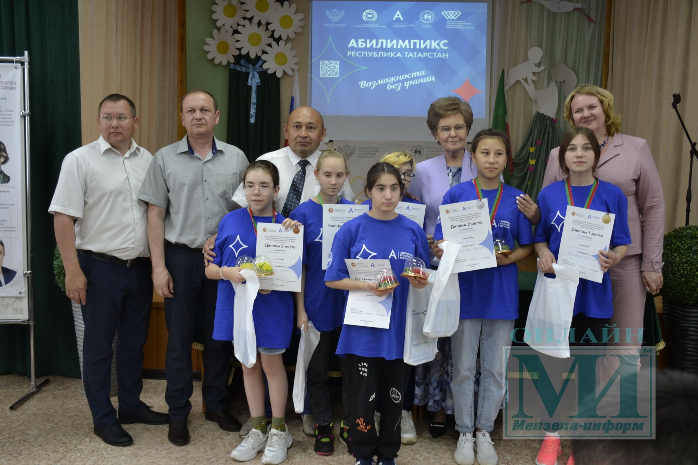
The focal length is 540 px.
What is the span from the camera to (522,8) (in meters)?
5.22

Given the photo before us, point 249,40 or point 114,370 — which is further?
point 249,40

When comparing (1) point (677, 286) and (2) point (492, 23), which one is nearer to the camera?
(1) point (677, 286)

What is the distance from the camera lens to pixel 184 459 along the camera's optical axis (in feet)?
8.75

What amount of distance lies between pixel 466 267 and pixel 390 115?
120 inches

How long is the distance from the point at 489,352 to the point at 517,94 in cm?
344

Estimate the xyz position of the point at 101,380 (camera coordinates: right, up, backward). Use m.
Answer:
(-1.30, -0.78, -2.83)

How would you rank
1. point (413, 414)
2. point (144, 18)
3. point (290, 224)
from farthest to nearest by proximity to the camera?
1. point (144, 18)
2. point (413, 414)
3. point (290, 224)

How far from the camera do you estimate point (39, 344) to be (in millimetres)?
3836

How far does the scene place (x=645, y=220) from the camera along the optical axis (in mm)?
2705

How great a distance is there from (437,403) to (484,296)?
74cm

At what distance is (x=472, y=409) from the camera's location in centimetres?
269

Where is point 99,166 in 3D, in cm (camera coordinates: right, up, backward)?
(-132, 35, -283)

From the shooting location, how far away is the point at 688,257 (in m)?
3.22

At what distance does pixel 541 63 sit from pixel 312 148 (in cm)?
327

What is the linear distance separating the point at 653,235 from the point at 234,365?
2.40m

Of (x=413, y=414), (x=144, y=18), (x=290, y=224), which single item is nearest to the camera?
(x=290, y=224)

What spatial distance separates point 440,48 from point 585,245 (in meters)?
3.23

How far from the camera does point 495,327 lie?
261cm

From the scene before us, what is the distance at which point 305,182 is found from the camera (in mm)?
2979

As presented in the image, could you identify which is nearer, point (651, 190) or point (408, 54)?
point (651, 190)

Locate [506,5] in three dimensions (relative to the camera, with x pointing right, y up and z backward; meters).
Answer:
(1.53, 2.20, -5.20)

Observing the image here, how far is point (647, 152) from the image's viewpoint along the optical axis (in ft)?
8.97
